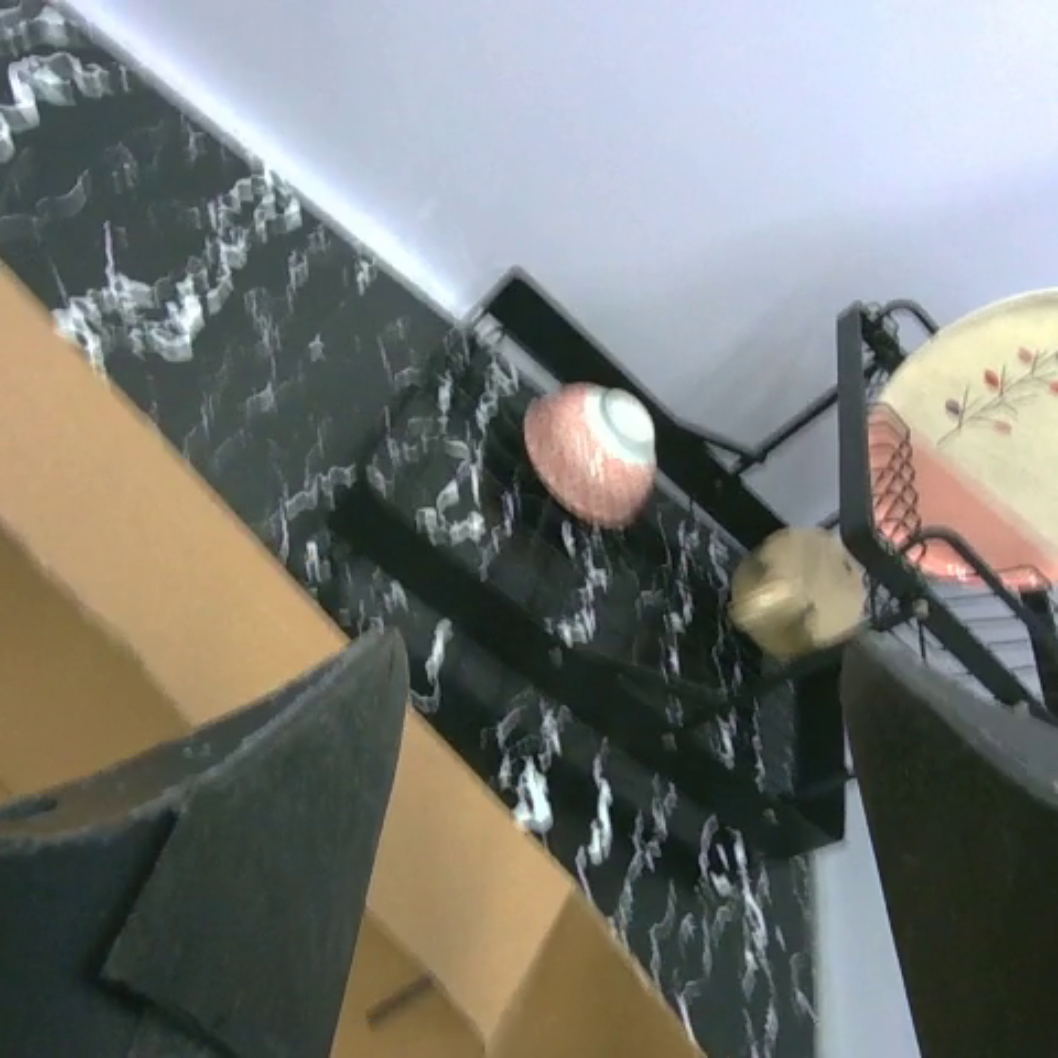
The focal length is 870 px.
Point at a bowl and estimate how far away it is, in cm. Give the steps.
Pixel: (589, 435)
Opposite edges: (590, 384), (590, 523)
Span in pixels = 523 - 384 = 139 px
Actual span ~ 10.5 cm
Distance = focal length * actual span / span in pixels = 870 * 10.5 / 139 = 65.7 cm
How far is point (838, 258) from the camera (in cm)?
64.6
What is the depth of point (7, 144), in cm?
48.8
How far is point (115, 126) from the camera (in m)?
0.552
